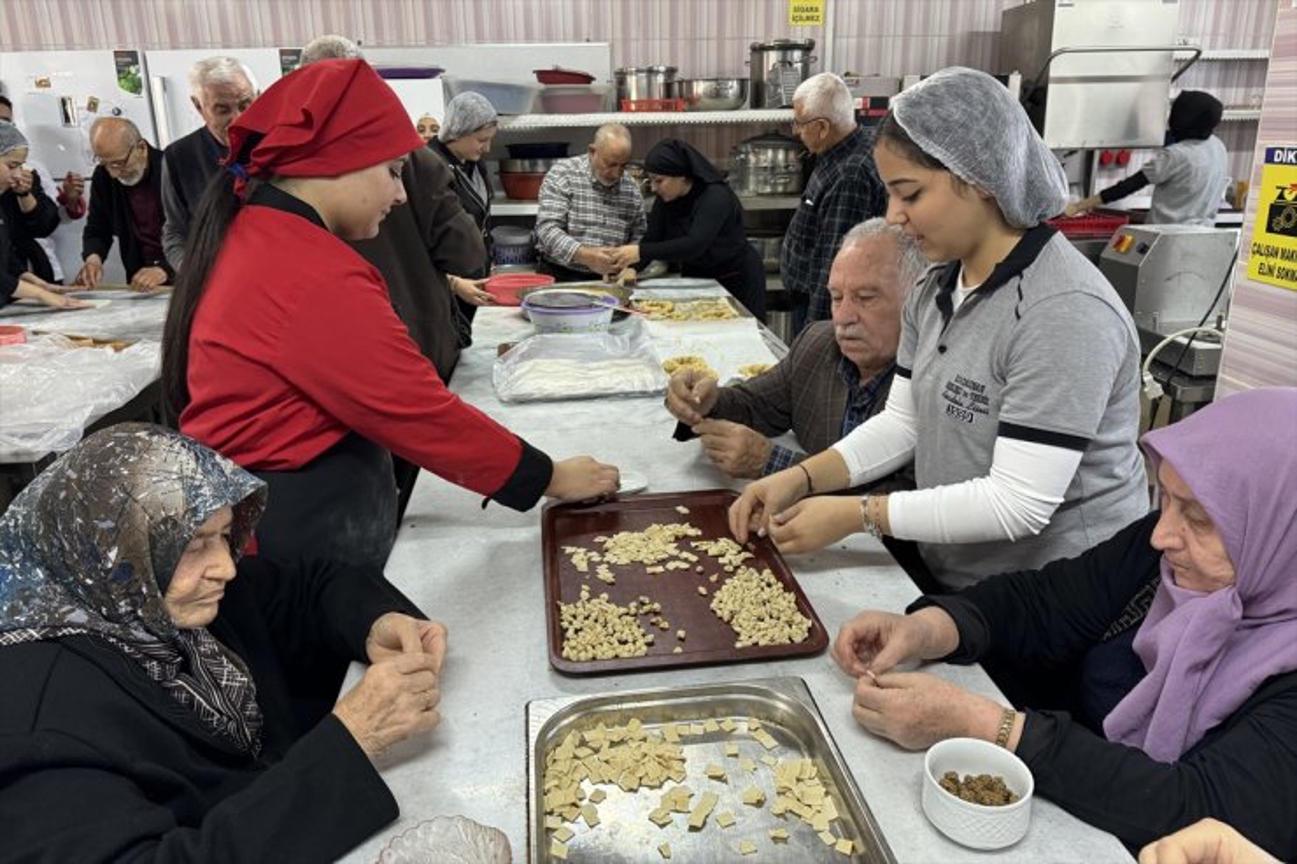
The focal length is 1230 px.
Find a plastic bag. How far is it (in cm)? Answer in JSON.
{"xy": [579, 367], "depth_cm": 300.4}
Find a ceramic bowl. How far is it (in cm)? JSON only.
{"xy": [968, 812], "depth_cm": 134.8}
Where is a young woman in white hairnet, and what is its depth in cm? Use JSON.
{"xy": [980, 361], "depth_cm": 182.4}
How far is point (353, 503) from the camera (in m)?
2.040
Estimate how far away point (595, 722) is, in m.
1.561
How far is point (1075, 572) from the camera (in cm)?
176.1
